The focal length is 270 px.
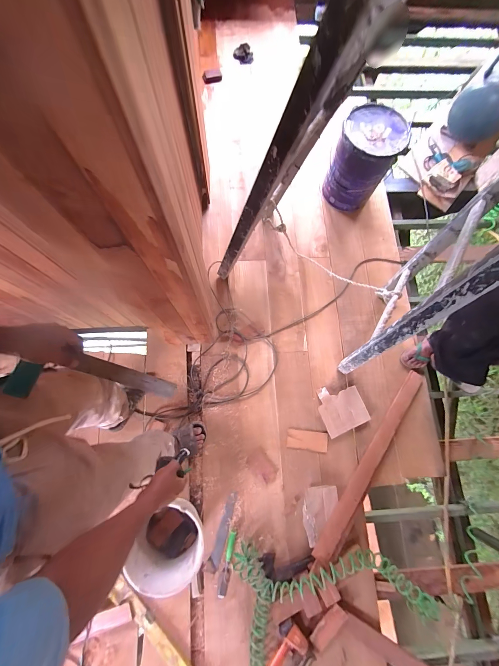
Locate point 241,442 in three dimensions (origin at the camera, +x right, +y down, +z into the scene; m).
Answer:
(-0.035, 0.487, 1.192)

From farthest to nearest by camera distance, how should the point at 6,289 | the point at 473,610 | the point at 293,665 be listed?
the point at 473,610
the point at 293,665
the point at 6,289

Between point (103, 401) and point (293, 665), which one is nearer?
point (103, 401)

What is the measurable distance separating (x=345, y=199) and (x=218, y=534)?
5.569 ft

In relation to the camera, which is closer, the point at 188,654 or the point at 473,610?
the point at 188,654

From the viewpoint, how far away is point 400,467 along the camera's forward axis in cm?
114.0

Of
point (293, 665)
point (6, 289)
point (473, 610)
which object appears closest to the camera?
point (6, 289)

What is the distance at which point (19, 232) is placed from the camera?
561 mm

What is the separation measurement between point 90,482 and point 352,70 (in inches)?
44.87

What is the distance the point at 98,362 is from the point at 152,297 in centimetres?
22.1

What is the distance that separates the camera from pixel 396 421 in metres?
1.219

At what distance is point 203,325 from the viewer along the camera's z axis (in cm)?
97.9

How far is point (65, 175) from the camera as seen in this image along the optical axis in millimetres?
314

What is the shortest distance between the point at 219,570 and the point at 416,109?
2.683 m

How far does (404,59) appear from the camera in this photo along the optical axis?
72.11 inches

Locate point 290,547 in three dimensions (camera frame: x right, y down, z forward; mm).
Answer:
(166, 865, 1077)

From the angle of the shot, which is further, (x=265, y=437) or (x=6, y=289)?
(x=265, y=437)

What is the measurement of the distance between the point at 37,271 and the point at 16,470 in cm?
51.5

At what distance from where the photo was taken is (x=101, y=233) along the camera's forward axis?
429 millimetres

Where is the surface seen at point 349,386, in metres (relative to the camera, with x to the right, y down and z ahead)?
(0.473, 0.255, 1.269)

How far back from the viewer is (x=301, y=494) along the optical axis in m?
1.140

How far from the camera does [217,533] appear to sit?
110.2cm

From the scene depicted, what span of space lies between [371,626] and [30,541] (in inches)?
50.16
